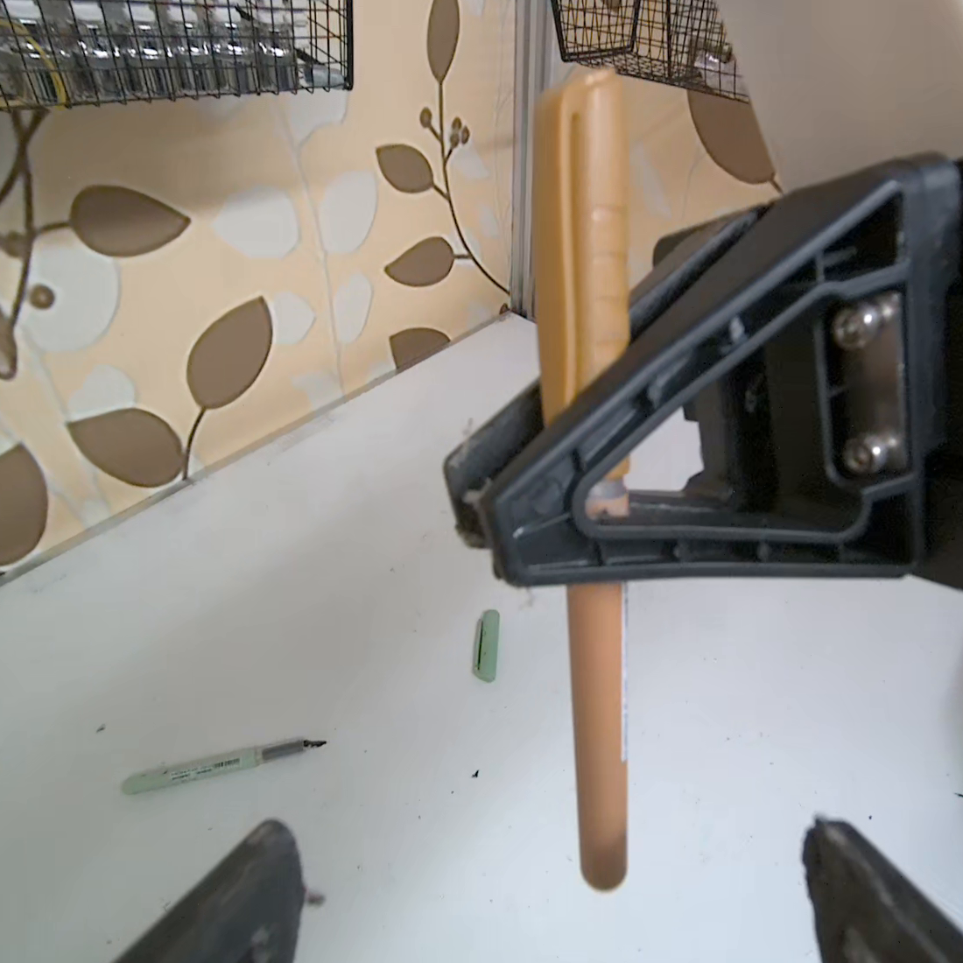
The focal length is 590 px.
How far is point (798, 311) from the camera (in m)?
0.092
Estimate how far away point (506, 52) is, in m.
0.678
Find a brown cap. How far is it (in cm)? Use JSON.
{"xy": [579, 225], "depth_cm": 8.7}
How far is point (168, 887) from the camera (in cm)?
34.1
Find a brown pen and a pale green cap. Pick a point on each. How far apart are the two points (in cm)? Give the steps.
Brown pen: at (596, 725), depth ≈ 10.9 cm
Pale green cap: at (487, 645), depth ≈ 46.2 cm
Difference in the image plane ≈ 8.4 cm
Depth difference = 46.2 - 10.9 = 35.3 cm
Straight-line distance = √(difference in the image plane² + depth difference²) = √(8.4² + 35.3²) = 36.3 cm
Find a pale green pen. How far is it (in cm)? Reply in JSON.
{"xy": [221, 765], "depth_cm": 38.9}
